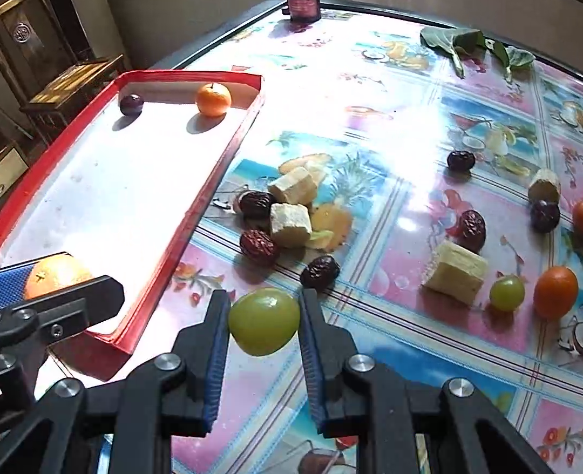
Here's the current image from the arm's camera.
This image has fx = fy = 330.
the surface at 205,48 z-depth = 45 centimetres
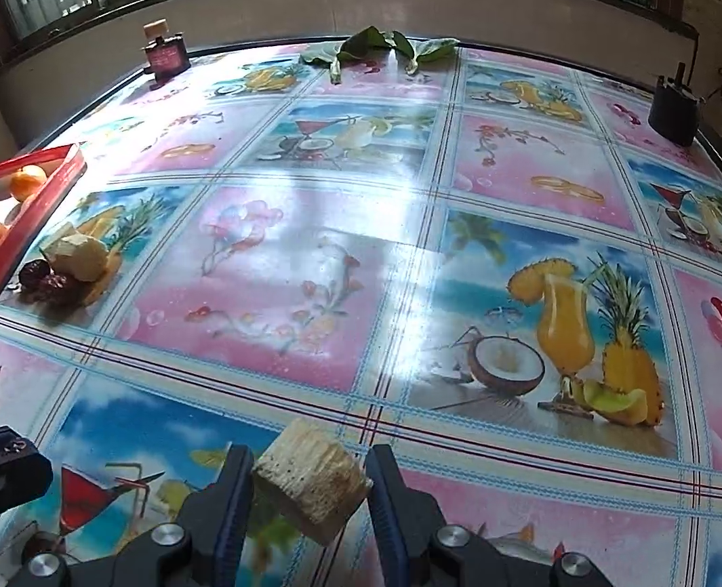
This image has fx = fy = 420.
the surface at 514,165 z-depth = 27 centimetres
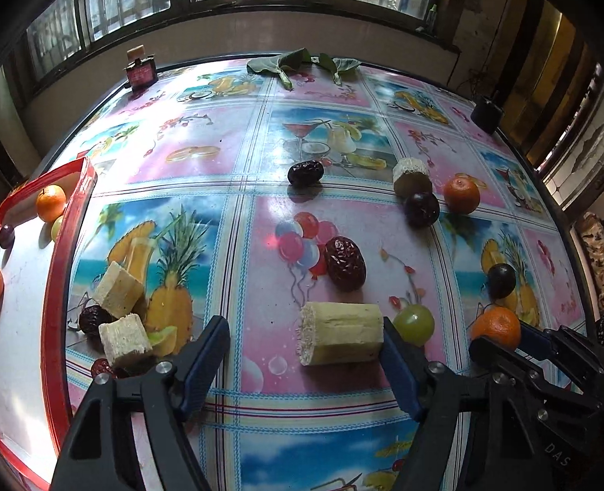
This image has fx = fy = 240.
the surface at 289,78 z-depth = 30 centimetres
